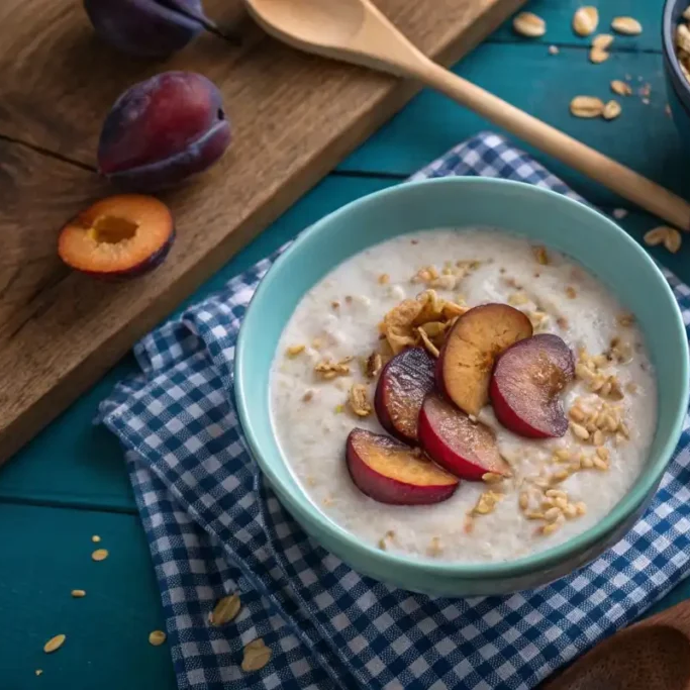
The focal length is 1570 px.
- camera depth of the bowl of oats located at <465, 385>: 508mm
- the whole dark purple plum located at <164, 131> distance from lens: 585mm
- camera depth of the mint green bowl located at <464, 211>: 550mm
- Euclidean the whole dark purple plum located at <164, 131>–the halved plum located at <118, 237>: 44mm
